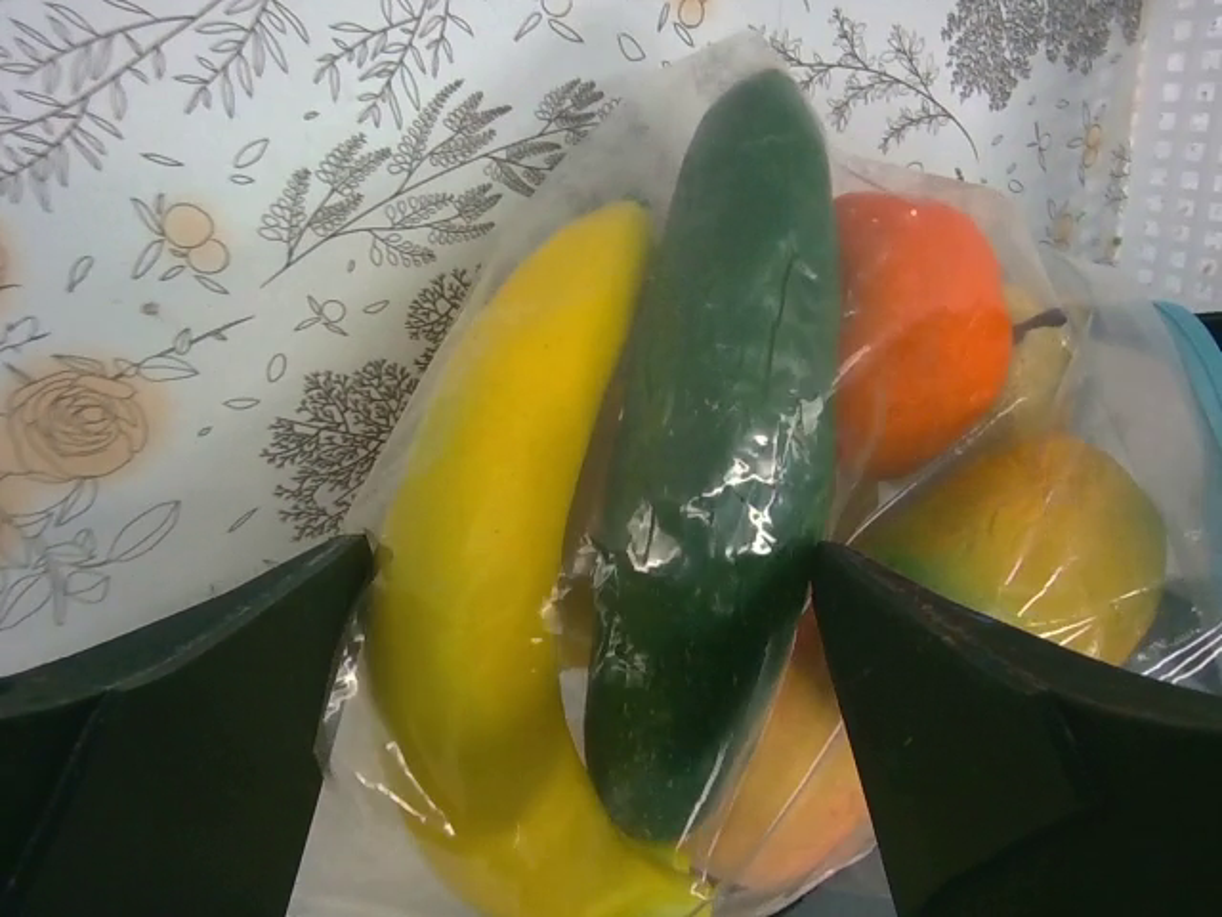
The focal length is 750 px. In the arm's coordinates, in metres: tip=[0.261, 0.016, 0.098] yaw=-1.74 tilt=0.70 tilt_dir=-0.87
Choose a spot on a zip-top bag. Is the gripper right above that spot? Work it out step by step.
Zip-top bag: at (705, 522)
Going straight down, the gripper lands at: (589, 556)
Error right in the picture ≈ 0.006 m
Error up in the picture ≈ 0.018 m
Picture right, in the arm's axes = (cos(yaw), sin(yaw)) = (cos(-1.74), sin(-1.74)) = (-0.168, -0.986)
Picture up, in the arm's axes = (-sin(yaw), cos(yaw)) = (0.986, -0.168)
Move = error right × picture right + error up × picture up = 0.006 × (-0.168, -0.986) + 0.018 × (0.986, -0.168) = (0.017, -0.009) m
New position = tip + move = (0.261, 0.016) + (0.017, -0.009) = (0.278, 0.007) m
Distance to move = √(0.017² + (-0.009)²) = 0.019 m
Lined up (within 0.02 m)? 0.019 < 0.02, so yes
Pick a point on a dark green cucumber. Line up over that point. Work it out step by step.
Dark green cucumber: at (736, 287)
Going straight down, the gripper lands at: (589, 556)
Error right in the picture ≈ 0.019 m
Error up in the picture ≈ 0.053 m
Picture right, in the arm's axes = (cos(yaw), sin(yaw)) = (cos(-1.74), sin(-1.74)) = (-0.168, -0.986)
Picture up, in the arm's axes = (-sin(yaw), cos(yaw)) = (0.986, -0.168)
Move = error right × picture right + error up × picture up = 0.019 × (-0.168, -0.986) + 0.053 × (0.986, -0.168) = (0.049, -0.028) m
New position = tip + move = (0.261, 0.016) + (0.049, -0.028) = (0.310, -0.012) m
Distance to move = √(0.049² + (-0.028)²) = 0.056 m
Already lined up (within 0.02 m)? 0.056 ≥ 0.02, so no
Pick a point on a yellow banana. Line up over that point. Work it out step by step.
Yellow banana: at (480, 497)
Going straight down, the gripper lands at: (589, 556)
Error right in the picture ≈ -0.025 m
Error up in the picture ≈ 0.021 m
Picture right, in the arm's axes = (cos(yaw), sin(yaw)) = (cos(-1.74), sin(-1.74)) = (-0.168, -0.986)
Picture up, in the arm's axes = (-sin(yaw), cos(yaw)) = (0.986, -0.168)
Move = error right × picture right + error up × picture up = -0.025 × (-0.168, -0.986) + 0.021 × (0.986, -0.168) = (0.025, 0.021) m
New position = tip + move = (0.261, 0.016) + (0.025, 0.021) = (0.286, 0.037) m
Distance to move = √(0.025² + 0.021²) = 0.033 m
Already lined up (within 0.02 m)? 0.033 ≥ 0.02, so no
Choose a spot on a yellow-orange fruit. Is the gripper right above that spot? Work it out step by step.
Yellow-orange fruit: at (1022, 526)
Going straight down, the gripper lands at: (589, 556)
Error right in the picture ≈ 0.093 m
Error up in the picture ≈ -0.001 m
Picture right, in the arm's axes = (cos(yaw), sin(yaw)) = (cos(-1.74), sin(-1.74)) = (-0.168, -0.986)
Picture up, in the arm's axes = (-sin(yaw), cos(yaw)) = (0.986, -0.168)
Move = error right × picture right + error up × picture up = 0.093 × (-0.168, -0.986) + (-0.001) × (0.986, -0.168) = (-0.017, -0.092) m
New position = tip + move = (0.261, 0.016) + (-0.017, -0.092) = (0.244, -0.076) m
Distance to move = √((-0.017)² + (-0.092)²) = 0.094 m
Lined up (within 0.02 m)? 0.094 ≥ 0.02, so no
